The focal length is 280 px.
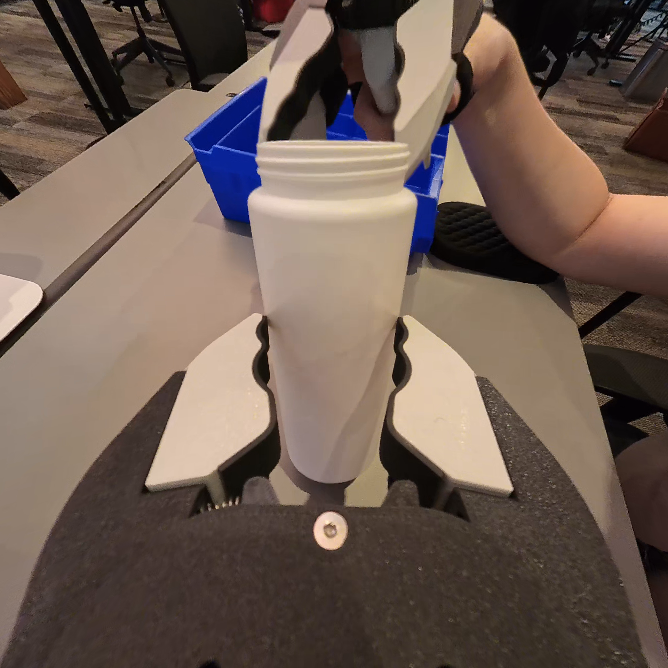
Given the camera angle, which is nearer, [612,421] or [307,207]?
[307,207]

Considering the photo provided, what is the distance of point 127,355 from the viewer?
0.277 metres

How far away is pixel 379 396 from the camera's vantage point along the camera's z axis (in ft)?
0.507

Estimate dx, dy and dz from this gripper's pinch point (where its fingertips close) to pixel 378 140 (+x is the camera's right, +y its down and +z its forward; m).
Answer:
(0.035, -0.143, 0.074)

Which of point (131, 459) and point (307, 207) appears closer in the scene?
point (131, 459)

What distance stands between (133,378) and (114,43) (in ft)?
13.674

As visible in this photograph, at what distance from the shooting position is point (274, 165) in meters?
0.090

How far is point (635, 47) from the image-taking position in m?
3.661

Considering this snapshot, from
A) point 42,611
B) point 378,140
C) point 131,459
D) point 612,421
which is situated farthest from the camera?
point 612,421

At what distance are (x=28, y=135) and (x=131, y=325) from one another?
2586 mm

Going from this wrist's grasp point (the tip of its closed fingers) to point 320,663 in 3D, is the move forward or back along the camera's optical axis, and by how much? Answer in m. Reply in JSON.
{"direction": "back", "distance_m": 0.108}

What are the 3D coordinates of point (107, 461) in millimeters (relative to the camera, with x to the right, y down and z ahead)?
(-51, 29, 63)

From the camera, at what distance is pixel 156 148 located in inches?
18.96

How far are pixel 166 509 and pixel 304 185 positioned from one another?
9.2 cm

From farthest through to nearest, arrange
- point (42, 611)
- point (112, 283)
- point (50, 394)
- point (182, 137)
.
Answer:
point (182, 137) → point (112, 283) → point (50, 394) → point (42, 611)

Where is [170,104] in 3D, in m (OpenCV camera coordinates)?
(-0.335, -0.470, 0.573)

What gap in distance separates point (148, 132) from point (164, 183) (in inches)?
6.79

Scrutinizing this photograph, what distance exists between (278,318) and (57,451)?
248mm

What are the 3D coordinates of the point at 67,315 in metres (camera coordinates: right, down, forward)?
(-0.281, -0.019, 0.296)

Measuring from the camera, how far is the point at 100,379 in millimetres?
262

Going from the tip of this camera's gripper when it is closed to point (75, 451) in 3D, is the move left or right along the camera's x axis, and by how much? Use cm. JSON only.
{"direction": "left", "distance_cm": 21.0}

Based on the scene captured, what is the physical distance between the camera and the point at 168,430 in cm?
7.1

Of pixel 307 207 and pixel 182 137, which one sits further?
pixel 182 137

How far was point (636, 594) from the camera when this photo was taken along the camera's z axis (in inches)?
8.13

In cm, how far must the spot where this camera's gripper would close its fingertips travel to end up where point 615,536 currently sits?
29.5

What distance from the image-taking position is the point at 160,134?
50.5 centimetres

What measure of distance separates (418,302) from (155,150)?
1.669 ft
